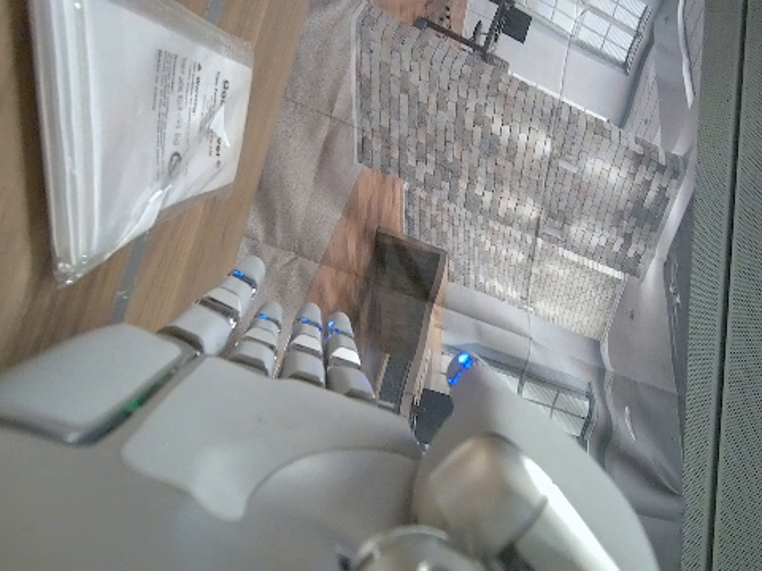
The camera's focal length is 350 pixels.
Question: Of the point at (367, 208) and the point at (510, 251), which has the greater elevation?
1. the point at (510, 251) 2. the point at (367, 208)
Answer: 1

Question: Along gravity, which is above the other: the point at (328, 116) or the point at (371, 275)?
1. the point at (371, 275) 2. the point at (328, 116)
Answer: 1

